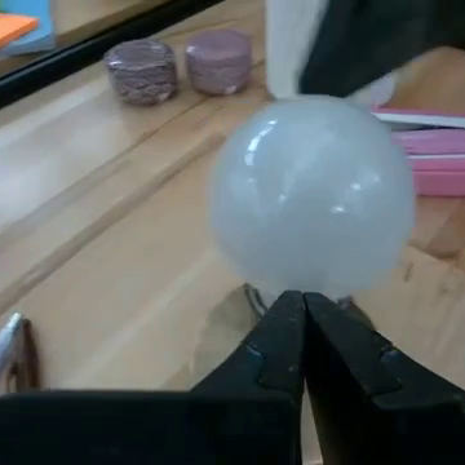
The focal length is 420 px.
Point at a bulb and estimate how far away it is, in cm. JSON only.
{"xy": [311, 193], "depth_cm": 10.8}
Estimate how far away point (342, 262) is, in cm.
11.2
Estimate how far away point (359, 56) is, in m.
0.117
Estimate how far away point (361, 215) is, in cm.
10.9
